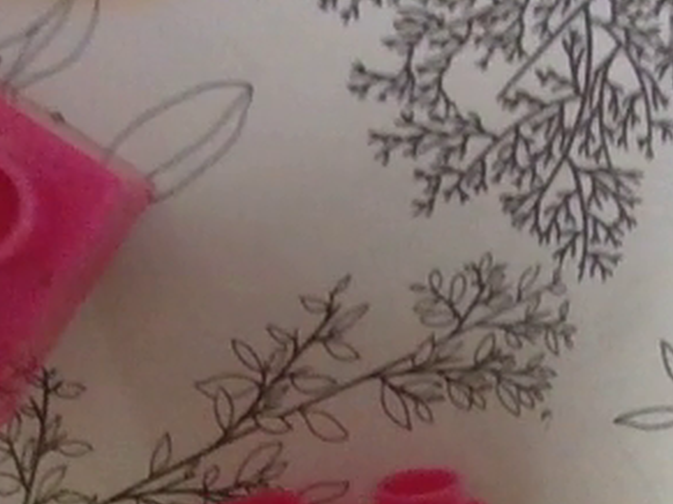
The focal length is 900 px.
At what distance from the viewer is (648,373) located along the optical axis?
0.099 meters

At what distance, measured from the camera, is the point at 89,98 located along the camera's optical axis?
0.314ft

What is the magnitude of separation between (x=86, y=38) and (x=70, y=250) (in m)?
0.029

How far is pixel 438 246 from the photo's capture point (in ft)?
0.319

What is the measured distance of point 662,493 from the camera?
0.099 m

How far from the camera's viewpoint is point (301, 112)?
9.6cm

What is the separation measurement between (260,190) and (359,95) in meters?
0.015

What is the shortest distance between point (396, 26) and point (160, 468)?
0.176ft

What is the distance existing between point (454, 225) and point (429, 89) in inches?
0.59

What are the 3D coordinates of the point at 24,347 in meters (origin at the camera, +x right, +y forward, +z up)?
(-0.027, 0.080, -0.008)

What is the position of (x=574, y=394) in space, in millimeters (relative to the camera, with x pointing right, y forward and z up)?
(26, 99, -16)

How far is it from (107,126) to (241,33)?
1.7 cm

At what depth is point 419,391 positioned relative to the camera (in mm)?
98

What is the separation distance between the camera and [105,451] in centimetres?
9.8

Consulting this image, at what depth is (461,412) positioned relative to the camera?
9.8 centimetres

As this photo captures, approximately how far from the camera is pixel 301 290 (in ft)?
0.319

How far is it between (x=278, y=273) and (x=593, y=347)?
0.035 metres

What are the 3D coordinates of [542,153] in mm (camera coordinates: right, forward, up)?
(22, 97, 11)
